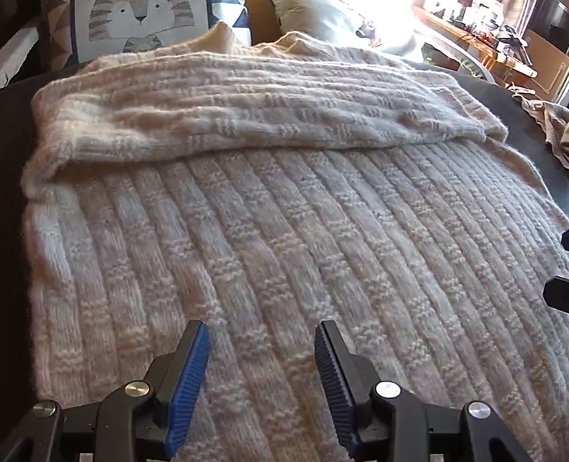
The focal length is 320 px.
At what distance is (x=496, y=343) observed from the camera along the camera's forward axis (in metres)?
0.141

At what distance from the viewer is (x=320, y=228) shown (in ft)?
0.549

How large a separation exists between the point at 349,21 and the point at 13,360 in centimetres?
95.7

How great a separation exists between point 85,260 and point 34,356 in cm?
5.4

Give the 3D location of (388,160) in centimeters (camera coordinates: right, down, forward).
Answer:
(7.7, -5.2, 22.2)

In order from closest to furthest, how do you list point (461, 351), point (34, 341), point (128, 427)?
point (128, 427), point (34, 341), point (461, 351)

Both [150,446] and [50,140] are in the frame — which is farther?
[50,140]

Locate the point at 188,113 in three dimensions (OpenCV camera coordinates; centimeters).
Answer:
(-5.7, -7.3, 18.0)

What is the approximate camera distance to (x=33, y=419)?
2.07 inches

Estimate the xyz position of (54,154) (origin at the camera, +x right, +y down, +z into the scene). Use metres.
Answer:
(-0.127, -0.045, 0.141)

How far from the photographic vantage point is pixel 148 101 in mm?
185

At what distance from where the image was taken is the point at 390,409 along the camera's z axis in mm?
70

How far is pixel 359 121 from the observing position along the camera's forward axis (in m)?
0.217

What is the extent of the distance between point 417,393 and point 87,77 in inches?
10.85

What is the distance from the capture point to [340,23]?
0.729 m

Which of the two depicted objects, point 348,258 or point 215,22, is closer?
point 348,258

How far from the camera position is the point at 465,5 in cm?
108.6

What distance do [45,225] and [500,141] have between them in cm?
41.2

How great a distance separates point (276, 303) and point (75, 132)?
0.489ft

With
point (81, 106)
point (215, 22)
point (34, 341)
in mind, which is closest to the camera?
point (34, 341)

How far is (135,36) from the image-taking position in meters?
0.577

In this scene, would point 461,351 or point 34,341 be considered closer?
point 34,341

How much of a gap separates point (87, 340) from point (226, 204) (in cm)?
9.8
